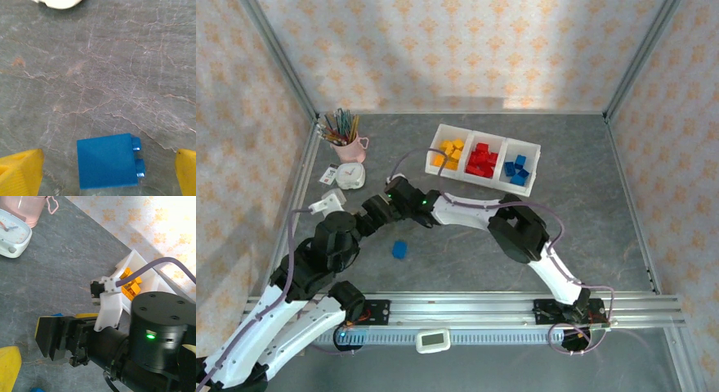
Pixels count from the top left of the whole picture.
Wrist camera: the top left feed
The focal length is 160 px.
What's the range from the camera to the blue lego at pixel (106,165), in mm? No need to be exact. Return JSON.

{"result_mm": 103}

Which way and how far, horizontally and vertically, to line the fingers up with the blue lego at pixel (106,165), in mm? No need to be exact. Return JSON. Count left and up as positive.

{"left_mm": 2, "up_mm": -13}

